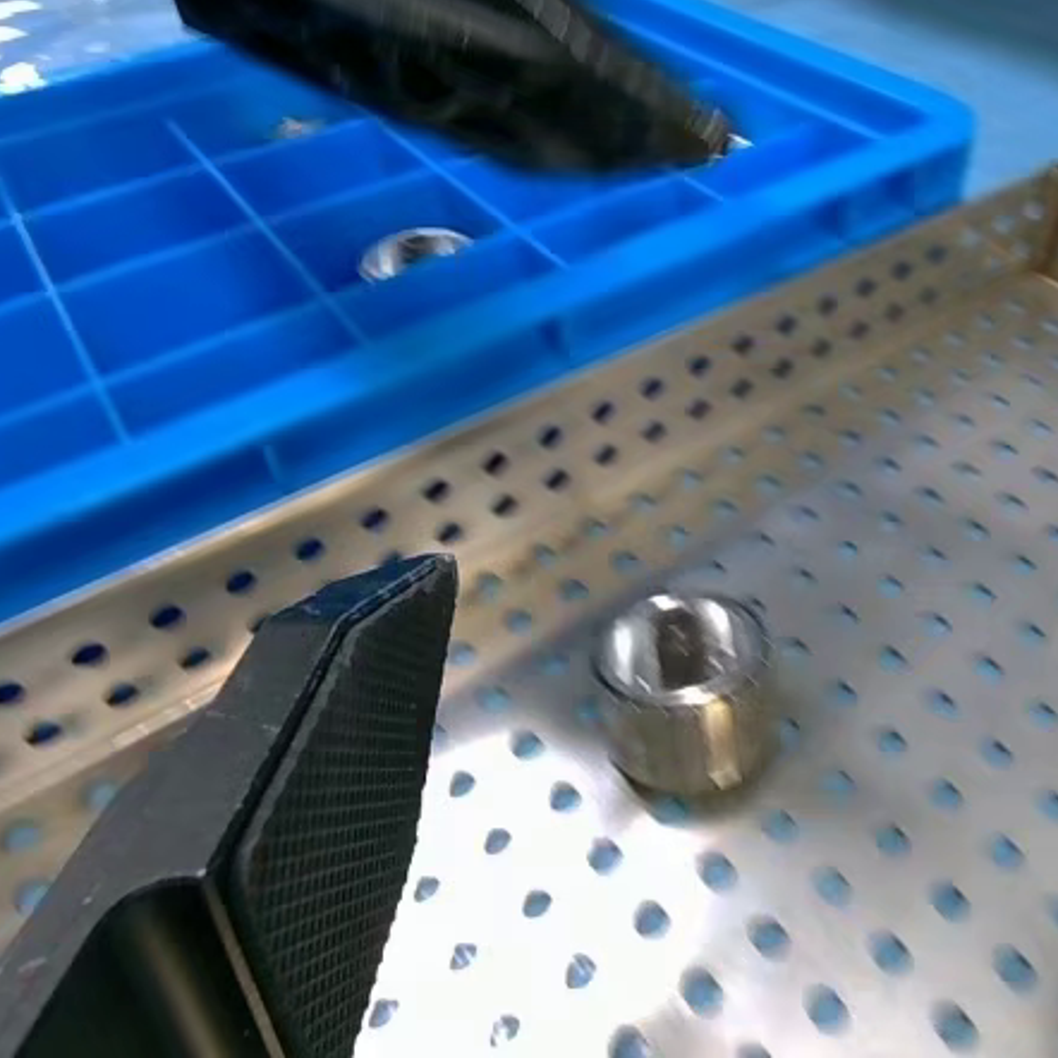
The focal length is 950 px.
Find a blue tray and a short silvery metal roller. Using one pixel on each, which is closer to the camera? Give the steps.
Blue tray: at (113, 326), depth ~ 26.0 cm
Short silvery metal roller: at (680, 661), depth ~ 18.4 cm
Compare the depths: 18.4 < 26.0
Closer to the camera: short silvery metal roller
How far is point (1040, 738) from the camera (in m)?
0.191
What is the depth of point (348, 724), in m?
0.071
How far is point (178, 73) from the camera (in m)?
0.334
